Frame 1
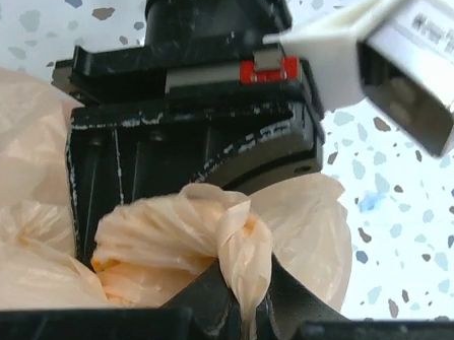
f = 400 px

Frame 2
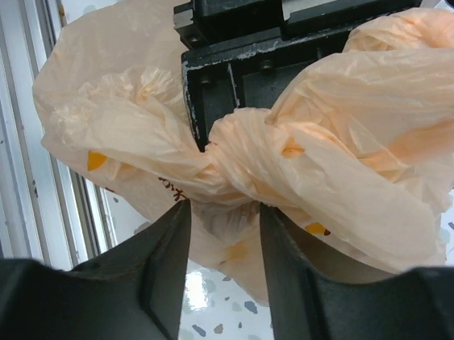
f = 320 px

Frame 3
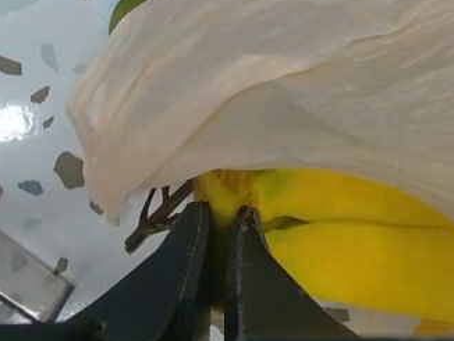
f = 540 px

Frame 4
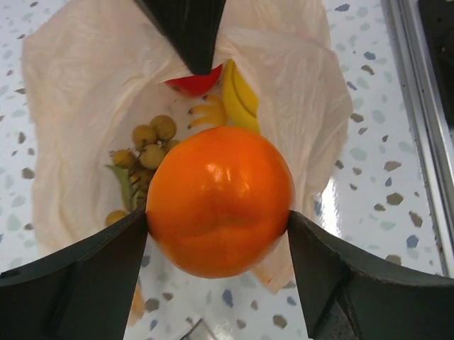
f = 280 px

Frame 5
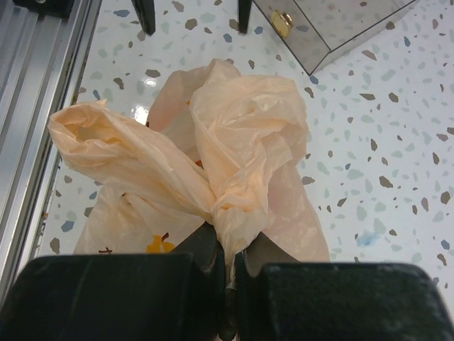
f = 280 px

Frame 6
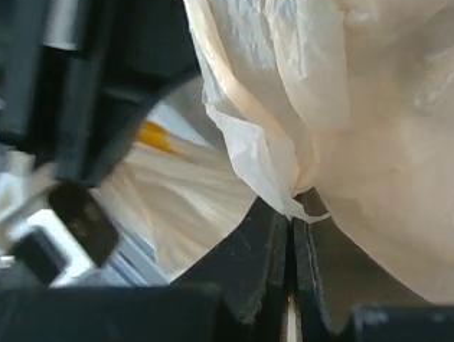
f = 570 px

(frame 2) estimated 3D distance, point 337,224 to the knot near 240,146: 4.1 cm
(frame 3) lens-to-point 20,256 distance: 27.4 cm
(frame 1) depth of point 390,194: 42.5 cm
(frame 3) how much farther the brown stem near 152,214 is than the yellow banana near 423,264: 8.0 cm
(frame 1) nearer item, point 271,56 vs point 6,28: point 271,56
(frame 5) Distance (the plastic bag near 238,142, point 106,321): 9.9 cm
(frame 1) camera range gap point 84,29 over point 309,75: 20.9 cm
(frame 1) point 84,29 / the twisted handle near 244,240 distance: 30.8 cm
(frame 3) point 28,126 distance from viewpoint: 27.0 cm
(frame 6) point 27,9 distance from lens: 18.9 cm
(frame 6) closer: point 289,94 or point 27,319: point 27,319
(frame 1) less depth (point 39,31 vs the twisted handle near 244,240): the twisted handle near 244,240
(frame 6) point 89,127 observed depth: 20.4 cm
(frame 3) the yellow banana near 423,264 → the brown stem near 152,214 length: 13.6 cm
